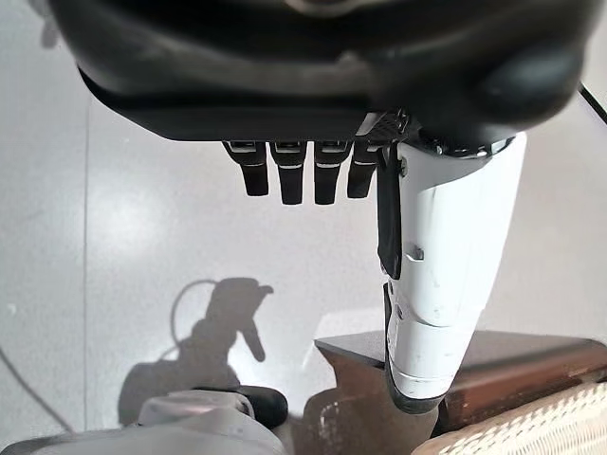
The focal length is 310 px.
The camera sees point (45, 58) at a depth of 25.6 inches.
Judging by eye, point (97, 159) is 24.0 inches from the camera.
Point (514, 322) is at a depth of 26.4 inches.
The camera is separated from point (519, 215) by 29.6 inches.
The depth gap between point (39, 387) and the farther point (168, 148) is 7.6 inches.
The range from the camera to point (230, 182) is 26.3 inches.
